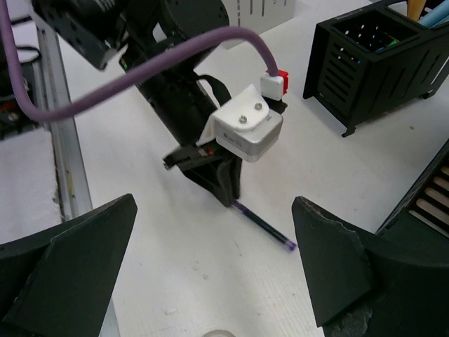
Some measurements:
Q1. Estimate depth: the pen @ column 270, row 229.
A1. about 34 centimetres

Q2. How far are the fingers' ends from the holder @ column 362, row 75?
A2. about 30 centimetres

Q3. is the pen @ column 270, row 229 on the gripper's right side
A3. yes

